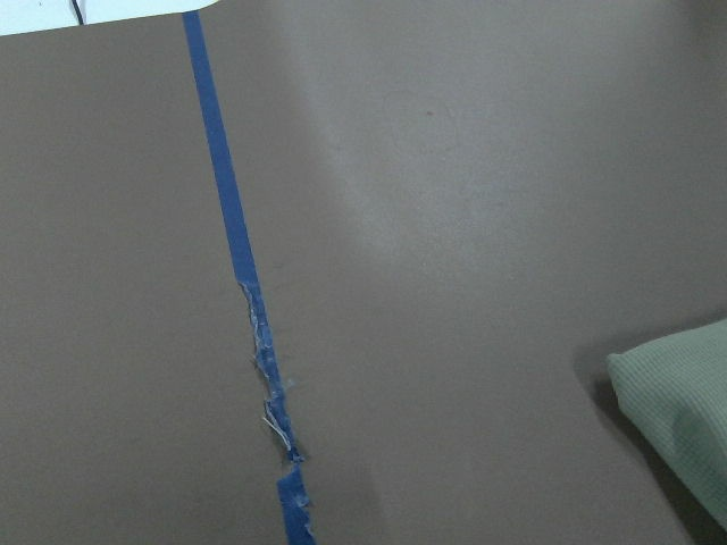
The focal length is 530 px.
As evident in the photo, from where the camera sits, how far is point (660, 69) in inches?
13.30

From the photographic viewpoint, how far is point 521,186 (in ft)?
0.94

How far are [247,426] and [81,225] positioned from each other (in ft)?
0.43

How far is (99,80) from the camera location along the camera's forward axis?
11.94 inches

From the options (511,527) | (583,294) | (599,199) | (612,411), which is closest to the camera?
(511,527)

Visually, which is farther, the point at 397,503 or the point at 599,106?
the point at 599,106

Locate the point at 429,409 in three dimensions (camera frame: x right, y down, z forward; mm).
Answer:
(28, 58, 228)

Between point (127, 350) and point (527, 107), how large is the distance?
0.837ft

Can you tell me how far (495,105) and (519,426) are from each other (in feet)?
0.62

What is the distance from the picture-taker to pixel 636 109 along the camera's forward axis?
0.32m

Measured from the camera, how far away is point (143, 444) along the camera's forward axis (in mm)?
214

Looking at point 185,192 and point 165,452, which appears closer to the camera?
point 165,452

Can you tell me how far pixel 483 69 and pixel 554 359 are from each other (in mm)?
187

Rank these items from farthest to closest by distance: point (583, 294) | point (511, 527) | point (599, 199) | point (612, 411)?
1. point (599, 199)
2. point (583, 294)
3. point (612, 411)
4. point (511, 527)

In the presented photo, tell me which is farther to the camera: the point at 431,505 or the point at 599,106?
the point at 599,106

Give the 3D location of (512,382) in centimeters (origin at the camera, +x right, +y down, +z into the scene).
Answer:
(6.6, 4.8, 23.6)

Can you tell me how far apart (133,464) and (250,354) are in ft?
0.21

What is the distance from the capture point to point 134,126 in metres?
0.29

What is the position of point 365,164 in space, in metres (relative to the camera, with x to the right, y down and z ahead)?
(0.001, -0.061, 0.287)

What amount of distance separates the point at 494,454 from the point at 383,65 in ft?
0.76

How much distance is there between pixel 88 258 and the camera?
251 mm

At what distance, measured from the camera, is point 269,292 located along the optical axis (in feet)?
0.82

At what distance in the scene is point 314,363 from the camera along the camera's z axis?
234 mm
